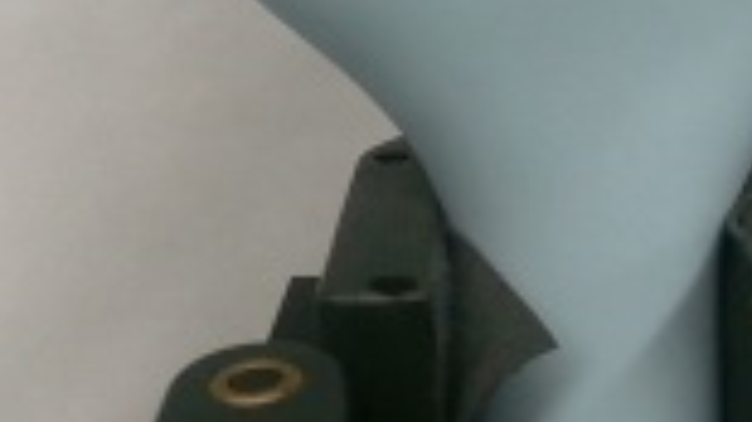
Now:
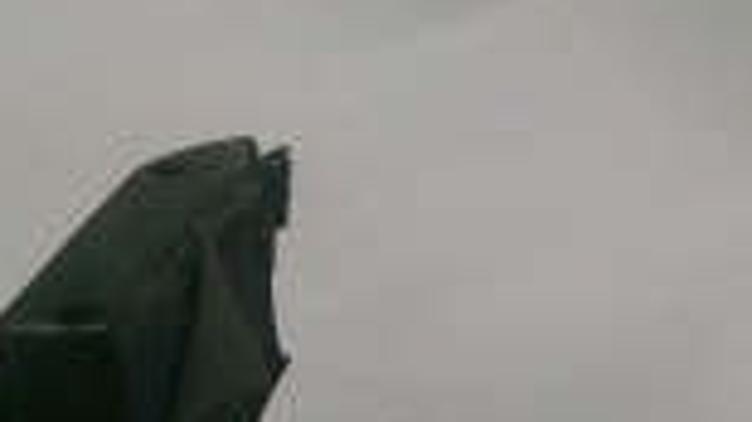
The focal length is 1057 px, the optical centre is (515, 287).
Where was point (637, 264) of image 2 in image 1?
out of view
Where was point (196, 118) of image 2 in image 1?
out of view
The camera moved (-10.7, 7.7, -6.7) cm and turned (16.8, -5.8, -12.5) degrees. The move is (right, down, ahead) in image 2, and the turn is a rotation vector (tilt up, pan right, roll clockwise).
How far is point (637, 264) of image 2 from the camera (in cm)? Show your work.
Match in image 1: out of view, so can't triangulate
Estimated depth ≈ 20.7 cm
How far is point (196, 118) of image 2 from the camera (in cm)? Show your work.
Match in image 1: out of view, so can't triangulate
Estimated depth ≈ 21.7 cm
